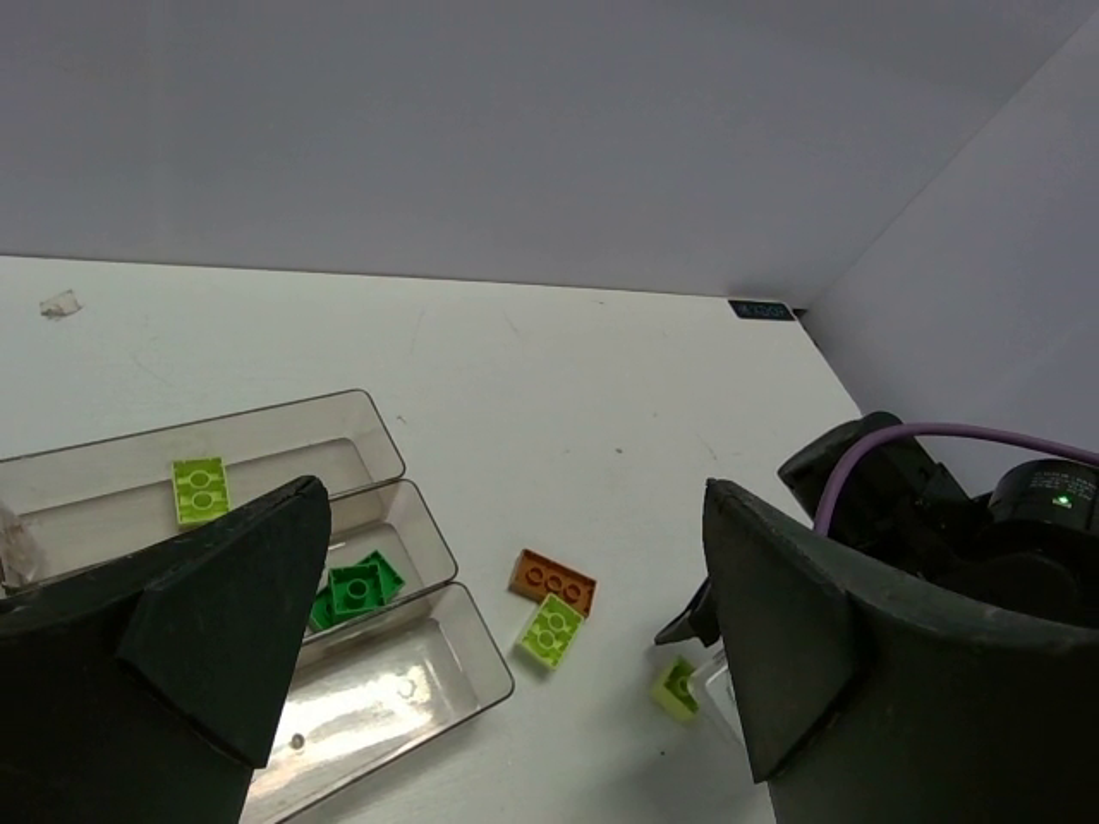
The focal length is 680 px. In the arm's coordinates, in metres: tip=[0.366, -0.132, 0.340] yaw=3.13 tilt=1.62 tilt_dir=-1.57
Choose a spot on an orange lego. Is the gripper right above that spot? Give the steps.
Orange lego: at (540, 575)
Where the gripper would land: (300, 811)
Offset right in the image ~ 0.138 m
Offset up in the image ~ 0.170 m
Image right, in the arm's axes = (cos(yaw), sin(yaw)) = (cos(3.13), sin(3.13)) = (-1.000, 0.012)
Image up, in the arm's axes = (-sin(yaw), cos(yaw)) = (-0.012, -1.000)
Move = offset right * image right + offset up * image up = 0.138 * (-1.000, 0.012) + 0.170 * (-0.012, -1.000) = (-0.140, -0.168) m
Goal = tip + move = (0.366, -0.132) + (-0.140, -0.168) = (0.226, -0.300) m
Length of the move = sqrt((-0.140)**2 + (-0.168)**2) = 0.219 m
Lined up (within 0.02 m)? 0.219 >= 0.02, so no
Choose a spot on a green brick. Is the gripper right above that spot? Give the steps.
Green brick: at (200, 484)
Where the gripper would land: (300, 811)
Offset right in the image ~ -0.110 m
Offset up in the image ~ 0.175 m
Image right, in the arm's axes = (cos(yaw), sin(yaw)) = (cos(3.13), sin(3.13)) = (-1.000, 0.012)
Image up, in the arm's axes = (-sin(yaw), cos(yaw)) = (-0.012, -1.000)
Move = offset right * image right + offset up * image up = -0.110 * (-1.000, 0.012) + 0.175 * (-0.012, -1.000) = (0.108, -0.176) m
Goal = tip + move = (0.366, -0.132) + (0.108, -0.176) = (0.474, -0.308) m
Length of the move = sqrt(0.108**2 + (-0.176)**2) = 0.206 m
Lined up (within 0.02 m)? 0.206 >= 0.02, so no
